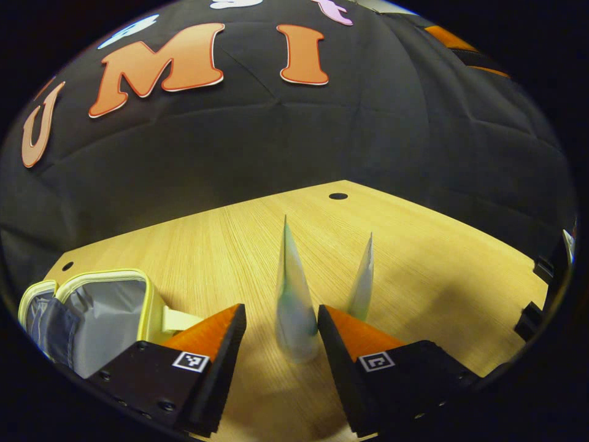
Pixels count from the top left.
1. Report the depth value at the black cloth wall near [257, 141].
50.5 cm.
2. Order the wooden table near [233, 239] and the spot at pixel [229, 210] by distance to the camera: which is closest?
The wooden table near [233, 239].
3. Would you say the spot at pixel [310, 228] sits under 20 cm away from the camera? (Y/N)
N.
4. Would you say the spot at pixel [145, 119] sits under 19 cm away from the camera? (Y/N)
N.
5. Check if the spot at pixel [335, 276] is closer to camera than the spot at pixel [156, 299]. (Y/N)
N.
